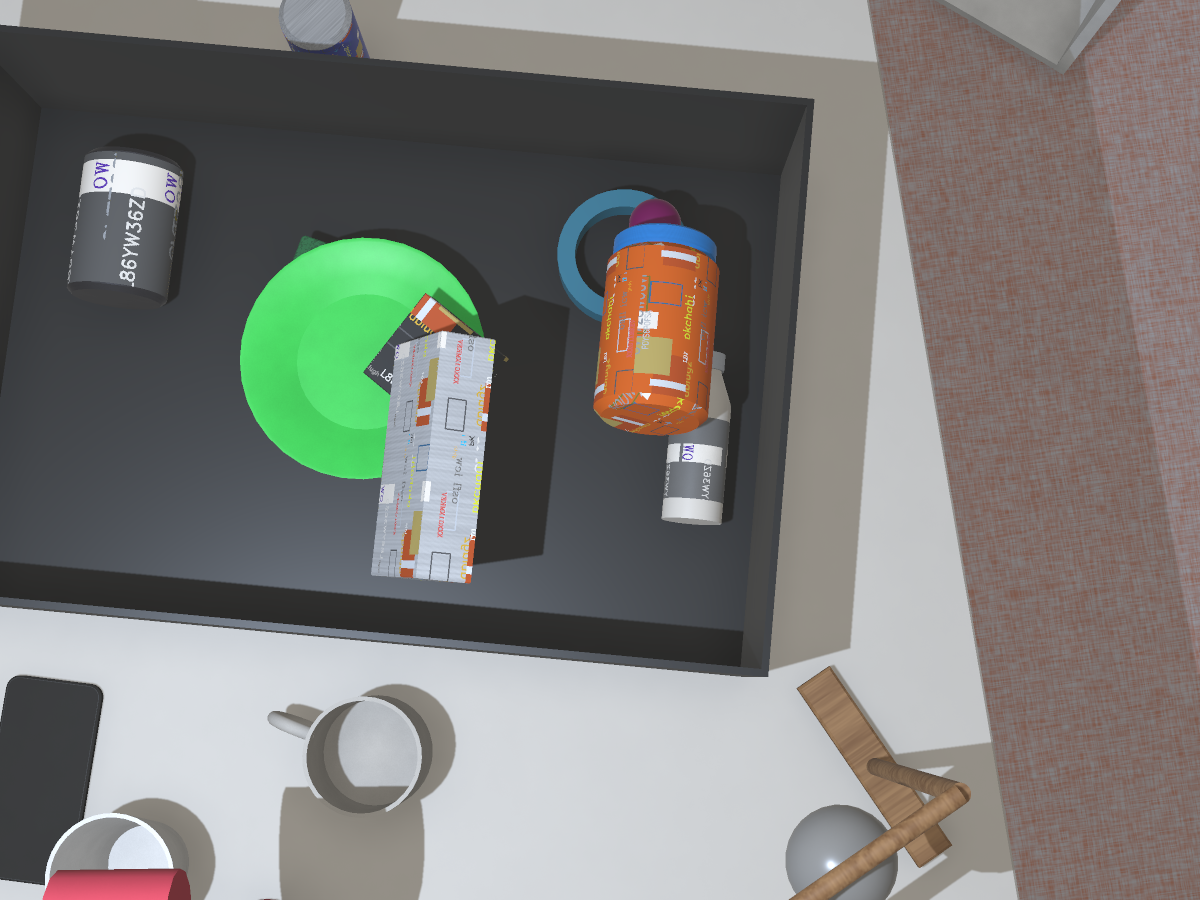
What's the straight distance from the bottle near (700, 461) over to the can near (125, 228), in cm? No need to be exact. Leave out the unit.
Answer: 46
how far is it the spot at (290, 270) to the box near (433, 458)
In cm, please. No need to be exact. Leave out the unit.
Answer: 24
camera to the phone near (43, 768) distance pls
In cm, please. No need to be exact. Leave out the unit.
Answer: 128
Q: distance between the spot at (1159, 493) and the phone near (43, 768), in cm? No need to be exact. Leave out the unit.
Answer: 137
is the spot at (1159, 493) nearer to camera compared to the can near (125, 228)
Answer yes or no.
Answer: No
